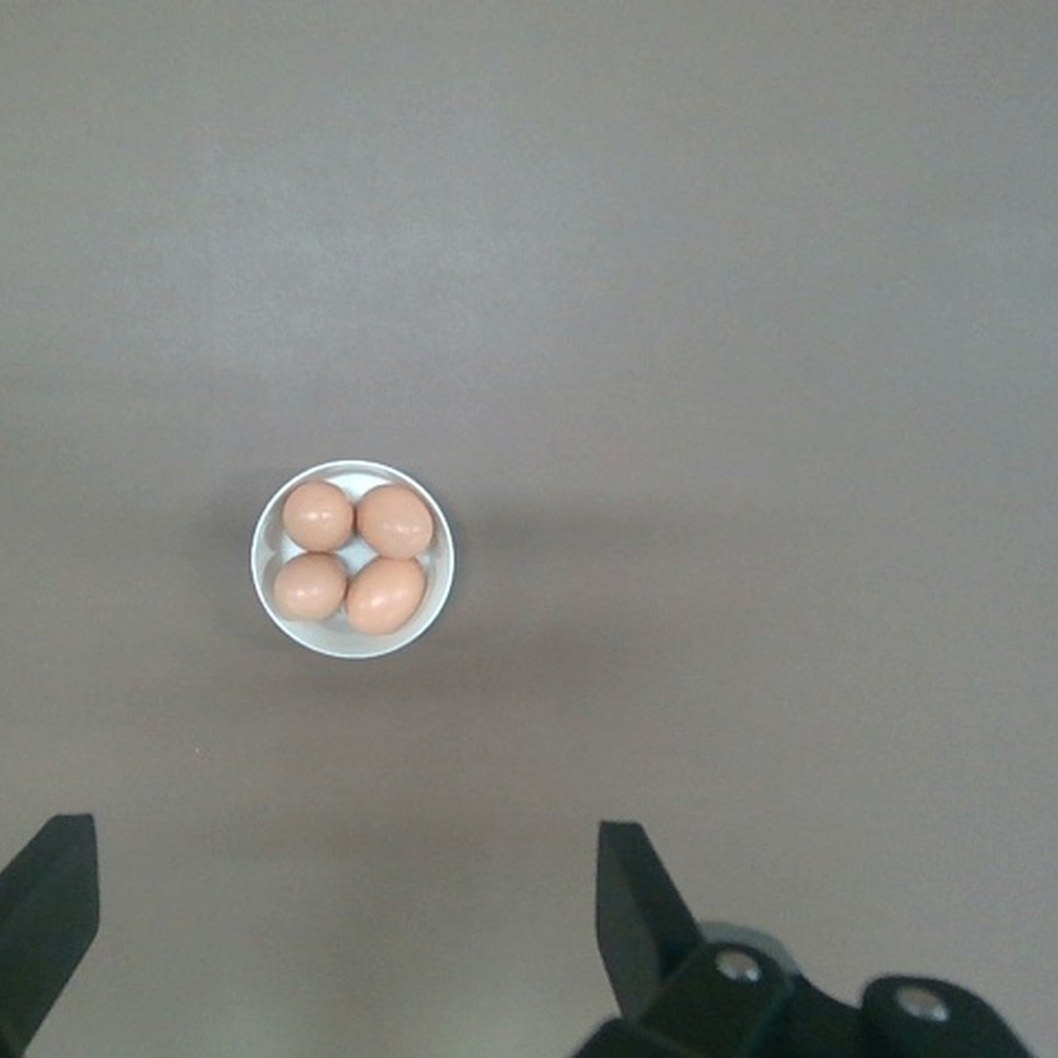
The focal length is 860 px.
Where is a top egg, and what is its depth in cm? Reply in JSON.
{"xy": [314, 508], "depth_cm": 49.3}
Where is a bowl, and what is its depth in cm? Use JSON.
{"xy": [329, 638], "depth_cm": 51.8}
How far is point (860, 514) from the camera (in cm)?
55.0
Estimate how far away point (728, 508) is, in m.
0.547
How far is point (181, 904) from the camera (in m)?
0.591
